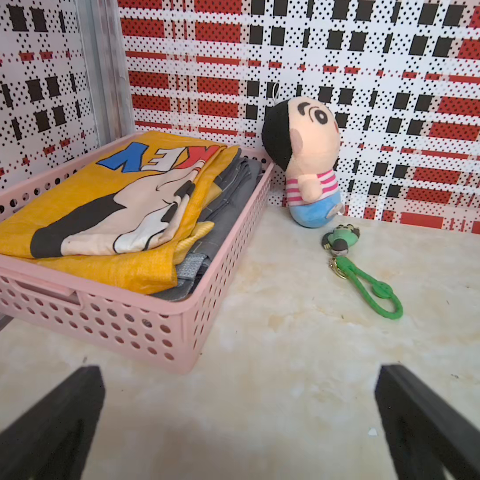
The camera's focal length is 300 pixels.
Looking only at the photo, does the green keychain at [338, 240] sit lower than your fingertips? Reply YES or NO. NO
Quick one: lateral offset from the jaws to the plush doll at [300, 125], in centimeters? right 7.7
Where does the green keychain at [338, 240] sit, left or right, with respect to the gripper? right
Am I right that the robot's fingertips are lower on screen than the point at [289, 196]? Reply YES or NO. YES
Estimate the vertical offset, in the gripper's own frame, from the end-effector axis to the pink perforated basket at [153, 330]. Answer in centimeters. down 8.2
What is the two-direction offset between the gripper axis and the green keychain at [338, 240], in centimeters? right 13.1, down 11.9
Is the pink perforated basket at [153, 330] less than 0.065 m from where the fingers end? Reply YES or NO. NO
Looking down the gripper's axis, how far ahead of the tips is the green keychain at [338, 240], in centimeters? 27.0
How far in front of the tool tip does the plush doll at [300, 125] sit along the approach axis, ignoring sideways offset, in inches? 12.3
